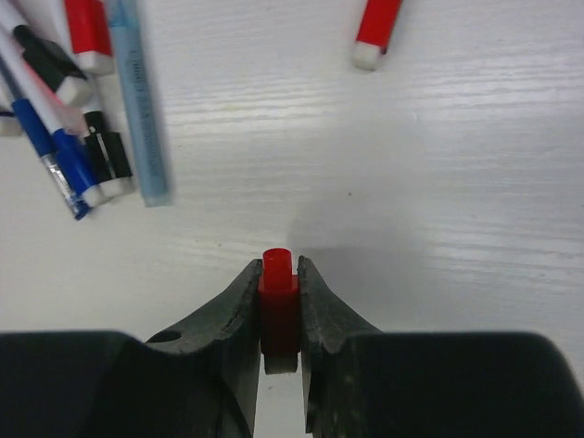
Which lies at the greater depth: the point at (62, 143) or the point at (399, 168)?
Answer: the point at (62, 143)
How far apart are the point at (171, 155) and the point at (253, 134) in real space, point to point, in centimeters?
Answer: 4.3 centimeters
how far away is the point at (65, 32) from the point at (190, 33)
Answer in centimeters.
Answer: 5.8 centimeters
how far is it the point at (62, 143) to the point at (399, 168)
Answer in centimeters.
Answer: 15.8 centimeters
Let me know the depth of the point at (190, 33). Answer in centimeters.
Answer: 16.0 centimeters
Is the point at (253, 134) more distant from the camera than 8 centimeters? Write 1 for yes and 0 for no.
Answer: 1
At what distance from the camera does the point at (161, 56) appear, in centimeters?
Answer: 16.5 centimeters
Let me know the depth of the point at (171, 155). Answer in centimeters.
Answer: 17.5 centimeters
